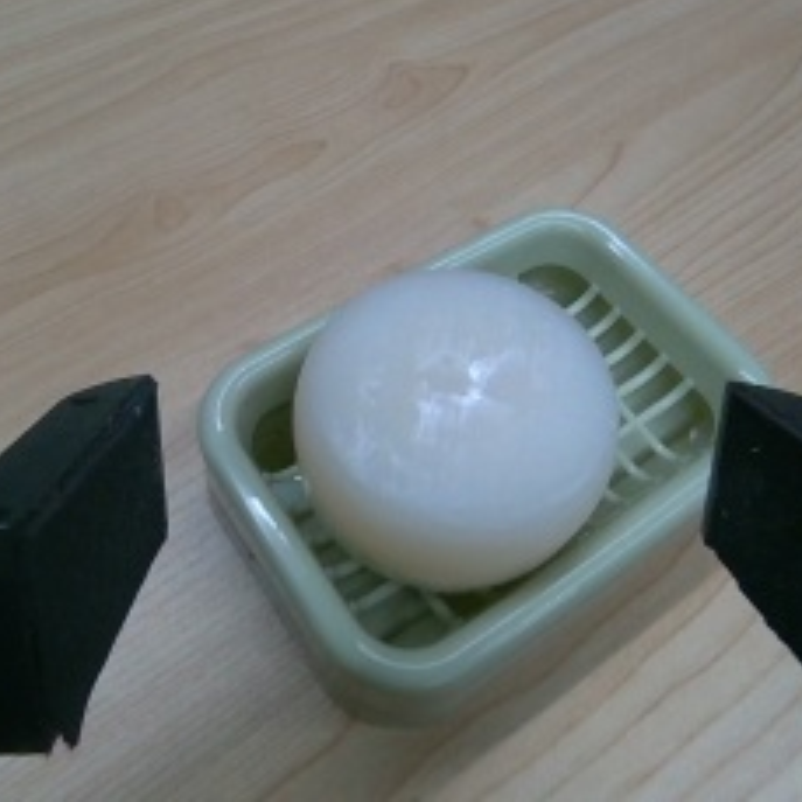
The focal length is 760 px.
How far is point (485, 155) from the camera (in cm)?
25.8
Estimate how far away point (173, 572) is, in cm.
18.0
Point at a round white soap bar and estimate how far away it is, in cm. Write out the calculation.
Location: (457, 404)
Opposite edges: (295, 430), (614, 430)
Apparent span = 614 - 295 = 319 px
Actual span ~ 6.2 cm
Distance from the camera = focal length * actual span / apparent span = 760 * 6.2 / 319 = 14.8 cm
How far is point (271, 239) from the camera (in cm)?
23.4
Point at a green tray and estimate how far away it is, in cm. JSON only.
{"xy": [408, 646], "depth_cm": 15.2}
